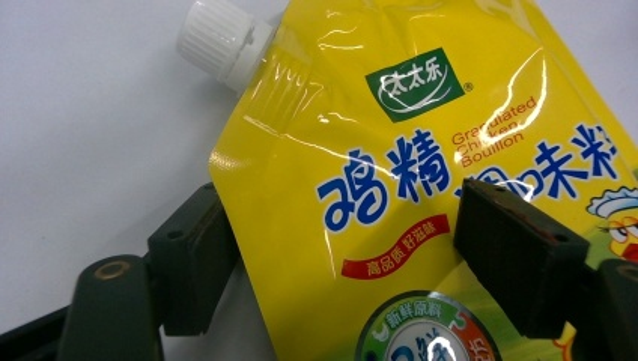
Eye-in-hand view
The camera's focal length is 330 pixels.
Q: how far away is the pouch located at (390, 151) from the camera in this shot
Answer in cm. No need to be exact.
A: Somewhere near 11 cm.
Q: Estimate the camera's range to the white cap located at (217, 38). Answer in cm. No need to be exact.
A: Around 9 cm.
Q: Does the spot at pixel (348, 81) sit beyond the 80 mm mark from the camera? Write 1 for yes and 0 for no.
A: 1
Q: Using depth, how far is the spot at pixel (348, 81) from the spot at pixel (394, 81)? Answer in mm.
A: My estimate is 17 mm.
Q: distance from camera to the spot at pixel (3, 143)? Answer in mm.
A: Its depth is about 98 mm.
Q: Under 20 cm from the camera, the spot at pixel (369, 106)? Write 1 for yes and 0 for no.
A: 1
